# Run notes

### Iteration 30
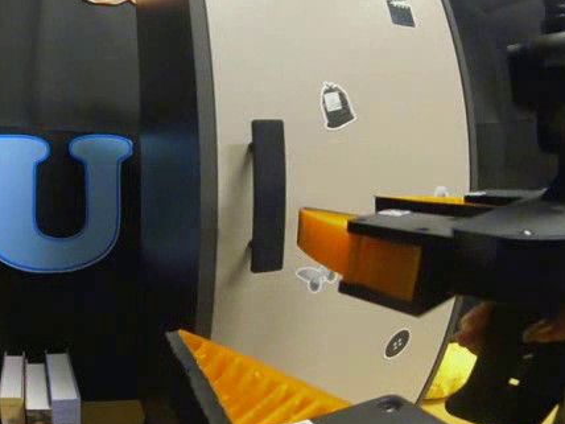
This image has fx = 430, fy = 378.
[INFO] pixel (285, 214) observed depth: 410 millimetres.
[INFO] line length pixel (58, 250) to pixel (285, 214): 493 millimetres.

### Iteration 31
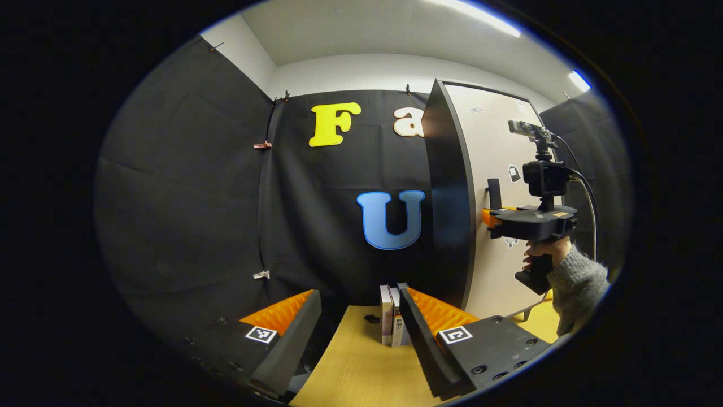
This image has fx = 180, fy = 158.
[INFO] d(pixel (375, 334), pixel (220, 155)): 990 millimetres.
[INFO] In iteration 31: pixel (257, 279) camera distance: 674 millimetres.

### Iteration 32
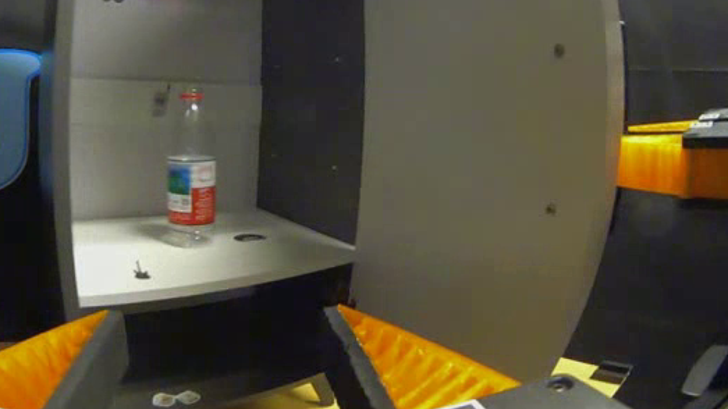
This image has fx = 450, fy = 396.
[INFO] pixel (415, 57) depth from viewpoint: 464 millimetres.
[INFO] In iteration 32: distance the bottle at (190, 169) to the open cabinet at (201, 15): 305 millimetres.
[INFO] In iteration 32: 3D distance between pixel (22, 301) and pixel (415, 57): 800 millimetres.
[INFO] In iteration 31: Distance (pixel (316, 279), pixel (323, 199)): 436 millimetres.
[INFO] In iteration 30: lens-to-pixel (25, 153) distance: 640 millimetres.
